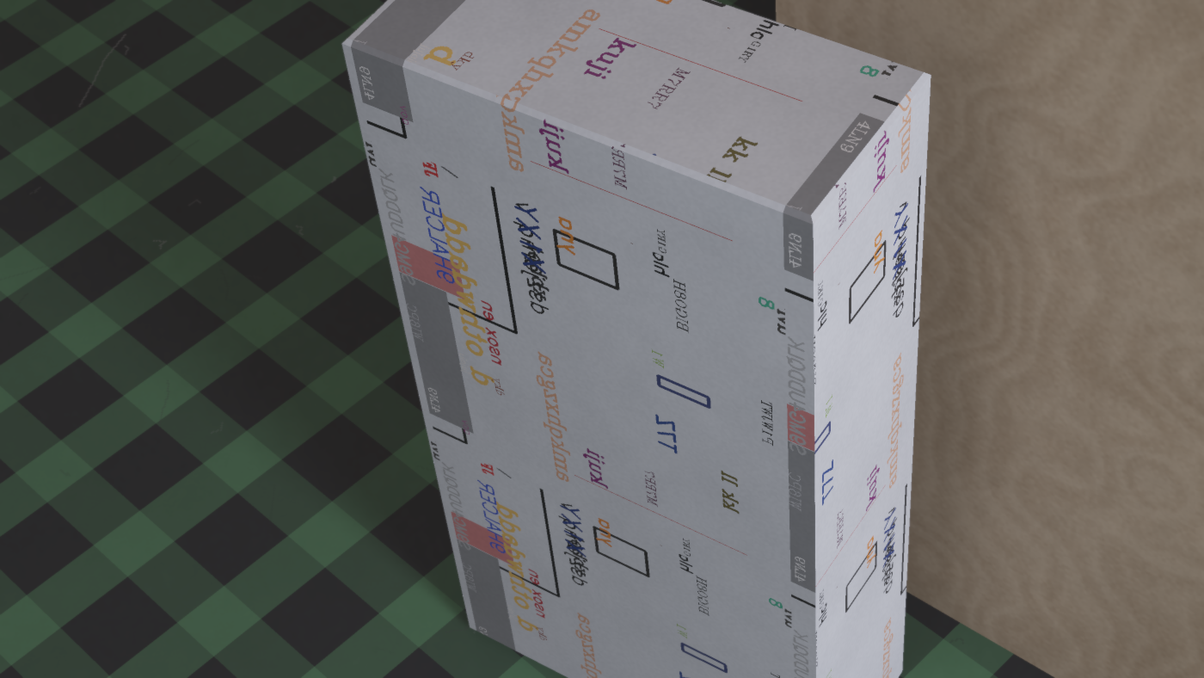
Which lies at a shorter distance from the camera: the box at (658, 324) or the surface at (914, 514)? the box at (658, 324)
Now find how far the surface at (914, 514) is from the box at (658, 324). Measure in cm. 11.6 centimetres
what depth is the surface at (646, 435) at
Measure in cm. 36.6 centimetres
